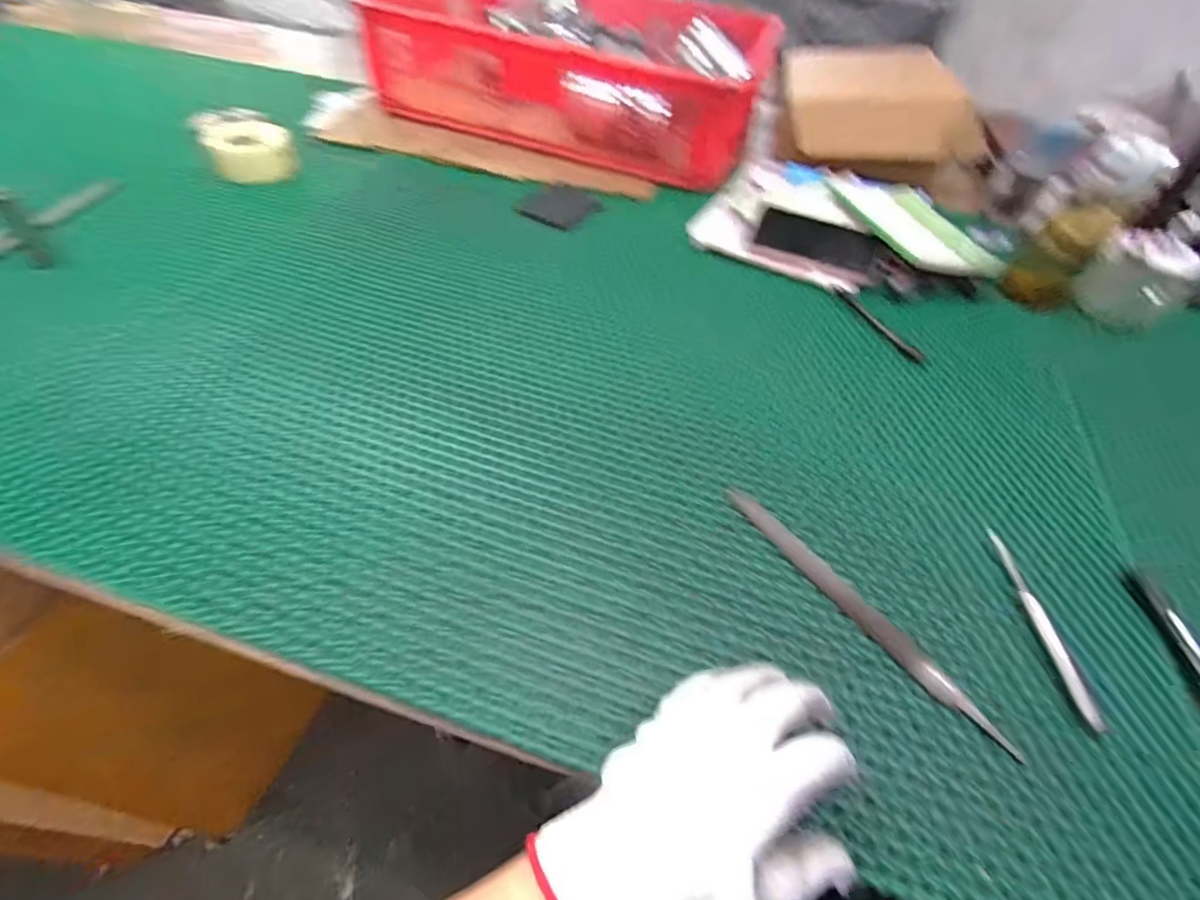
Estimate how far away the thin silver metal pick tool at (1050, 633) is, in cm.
39.2
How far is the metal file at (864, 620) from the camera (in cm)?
39.3
